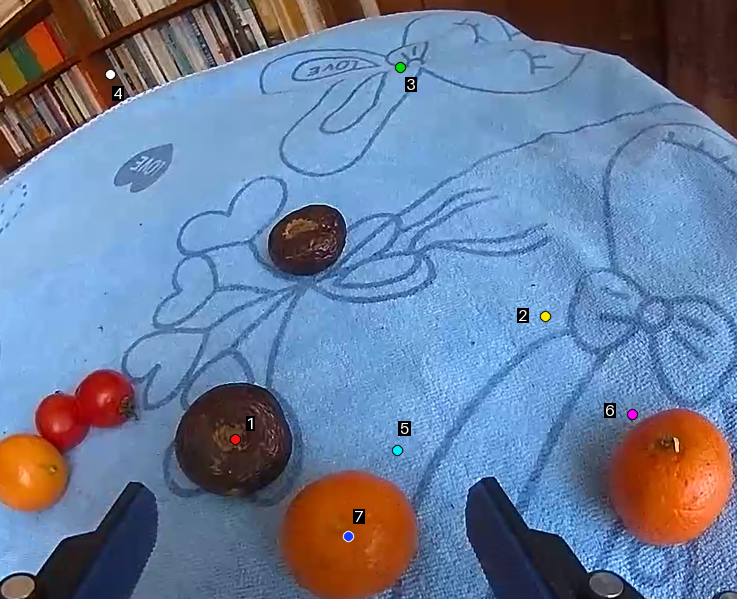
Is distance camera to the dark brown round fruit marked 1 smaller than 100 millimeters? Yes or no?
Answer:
No
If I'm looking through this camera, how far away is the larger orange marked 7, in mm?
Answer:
118 millimeters
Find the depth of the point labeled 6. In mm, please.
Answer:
149 millimeters
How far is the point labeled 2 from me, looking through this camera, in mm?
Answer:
187 millimeters
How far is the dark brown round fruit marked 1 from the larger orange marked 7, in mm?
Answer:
58 millimeters
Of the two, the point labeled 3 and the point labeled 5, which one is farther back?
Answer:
The point labeled 3
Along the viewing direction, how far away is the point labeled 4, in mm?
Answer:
1343 millimeters
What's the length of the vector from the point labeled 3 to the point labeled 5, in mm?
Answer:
350 millimeters
